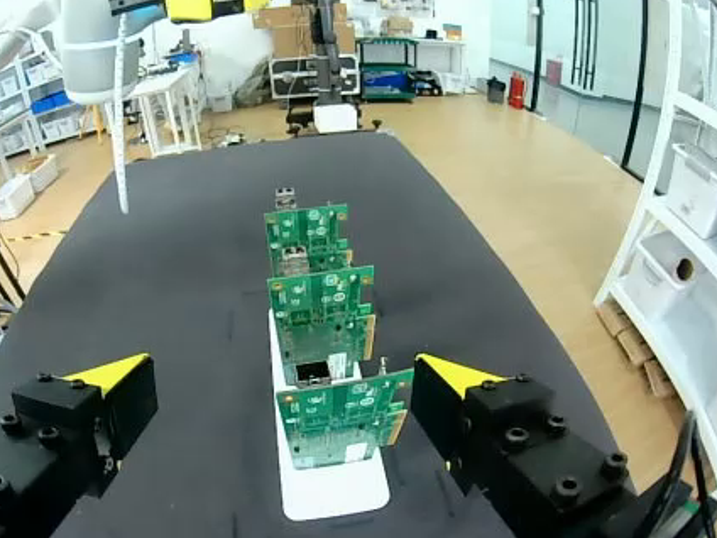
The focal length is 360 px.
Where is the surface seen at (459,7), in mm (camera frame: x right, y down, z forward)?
(1516, -3376, 3704)

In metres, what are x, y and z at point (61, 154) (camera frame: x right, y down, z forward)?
(-3.436, -1.296, 2.965)

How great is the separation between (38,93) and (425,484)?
219.48 inches

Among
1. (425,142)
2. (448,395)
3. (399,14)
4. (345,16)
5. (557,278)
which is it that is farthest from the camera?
(399,14)

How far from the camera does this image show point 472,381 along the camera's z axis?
8.8 centimetres

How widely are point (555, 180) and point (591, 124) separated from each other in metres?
1.573

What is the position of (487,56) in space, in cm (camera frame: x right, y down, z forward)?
(197.6, -291.1, 421.3)

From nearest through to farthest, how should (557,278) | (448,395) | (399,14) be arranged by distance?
(448,395), (557,278), (399,14)

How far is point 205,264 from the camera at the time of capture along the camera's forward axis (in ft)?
1.437

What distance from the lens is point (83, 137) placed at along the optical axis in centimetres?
337.6

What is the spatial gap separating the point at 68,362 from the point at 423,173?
0.635 metres

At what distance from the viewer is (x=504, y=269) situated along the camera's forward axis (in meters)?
0.438

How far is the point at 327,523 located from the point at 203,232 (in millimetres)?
427

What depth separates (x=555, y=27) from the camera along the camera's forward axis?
9.847 feet

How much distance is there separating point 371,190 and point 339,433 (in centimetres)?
46.2

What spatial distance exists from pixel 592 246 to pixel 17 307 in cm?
312.5

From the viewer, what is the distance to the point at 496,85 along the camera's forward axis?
3844 mm

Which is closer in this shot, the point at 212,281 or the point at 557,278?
the point at 212,281

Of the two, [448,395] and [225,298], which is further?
[225,298]

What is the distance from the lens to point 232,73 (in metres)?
3.458

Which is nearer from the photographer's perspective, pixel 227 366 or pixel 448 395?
pixel 448 395

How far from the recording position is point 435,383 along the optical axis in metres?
0.096

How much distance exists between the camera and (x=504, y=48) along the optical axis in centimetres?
391.4
